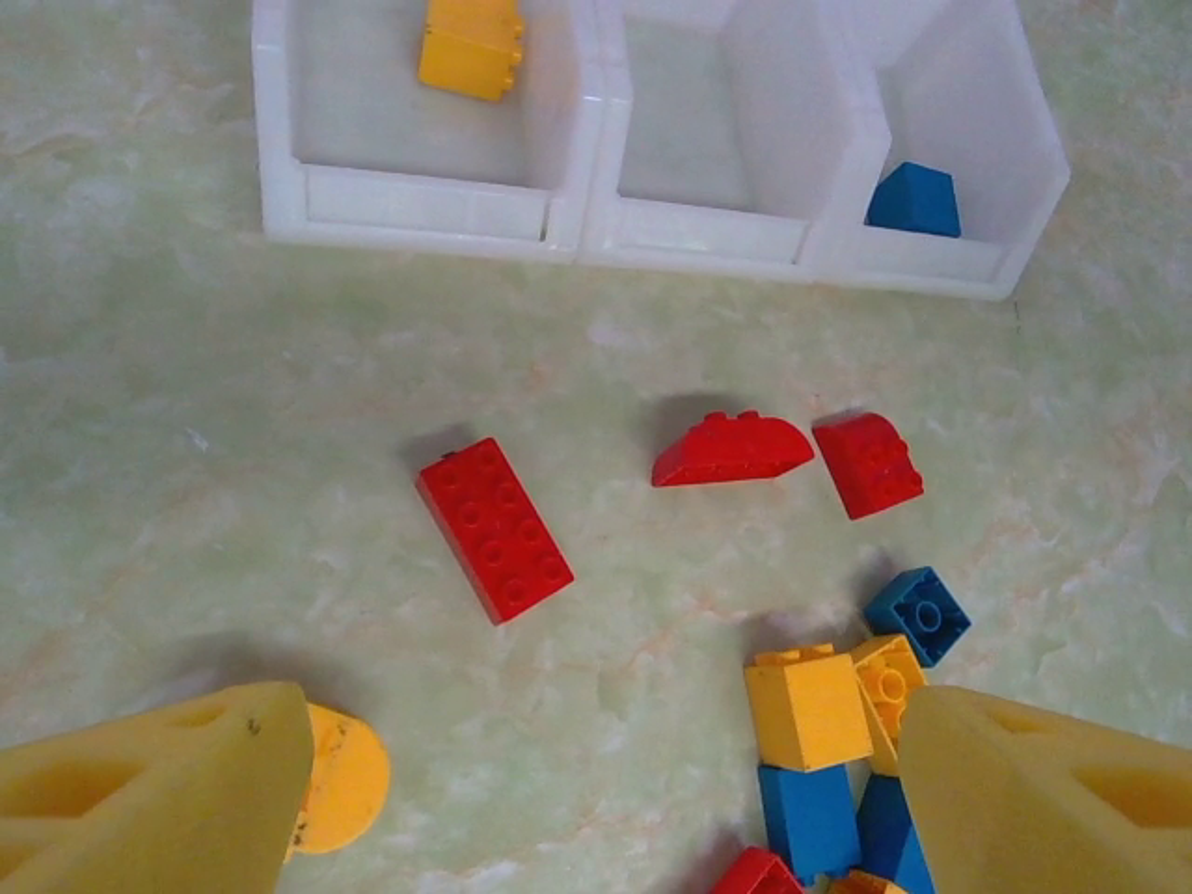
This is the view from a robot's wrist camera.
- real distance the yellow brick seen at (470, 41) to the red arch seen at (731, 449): 21.3 cm
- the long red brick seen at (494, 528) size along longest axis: 6.4 cm
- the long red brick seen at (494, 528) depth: 26.9 cm
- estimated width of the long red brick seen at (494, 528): 3.3 cm
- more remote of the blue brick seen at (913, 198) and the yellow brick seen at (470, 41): the blue brick
